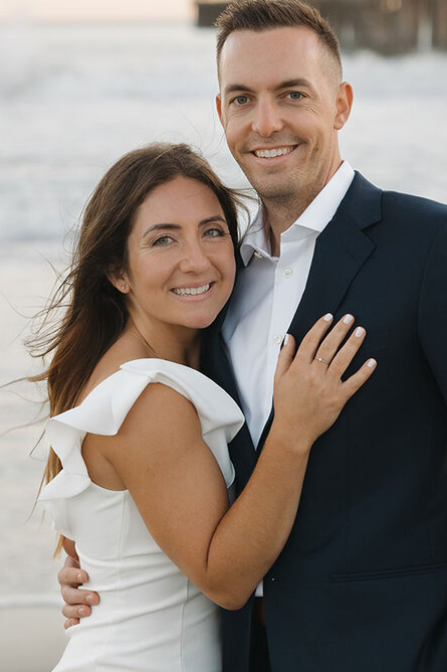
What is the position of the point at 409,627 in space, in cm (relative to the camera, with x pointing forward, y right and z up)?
(200, 32, -51)

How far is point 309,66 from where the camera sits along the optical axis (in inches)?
86.4

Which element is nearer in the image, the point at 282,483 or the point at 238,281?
the point at 282,483

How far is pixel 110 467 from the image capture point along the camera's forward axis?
212 centimetres

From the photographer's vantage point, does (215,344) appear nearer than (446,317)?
No

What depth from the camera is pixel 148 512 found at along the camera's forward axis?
2.07 meters

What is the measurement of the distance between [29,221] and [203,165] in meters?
12.4

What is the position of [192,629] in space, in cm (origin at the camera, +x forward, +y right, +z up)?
(219, -6, -55)

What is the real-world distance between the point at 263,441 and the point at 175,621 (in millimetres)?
386

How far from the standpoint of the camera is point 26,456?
6084 millimetres

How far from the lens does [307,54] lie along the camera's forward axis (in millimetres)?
2186

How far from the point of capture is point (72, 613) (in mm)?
2239

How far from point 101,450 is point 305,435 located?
39 cm

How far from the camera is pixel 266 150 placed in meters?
2.15

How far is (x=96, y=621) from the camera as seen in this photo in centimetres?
219

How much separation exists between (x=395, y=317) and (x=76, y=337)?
28.8 inches

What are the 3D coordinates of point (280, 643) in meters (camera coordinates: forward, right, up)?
(2.07, 0.10, -0.55)

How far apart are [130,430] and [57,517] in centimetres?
30

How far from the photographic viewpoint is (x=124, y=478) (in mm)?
2091

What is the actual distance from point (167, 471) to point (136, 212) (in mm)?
540
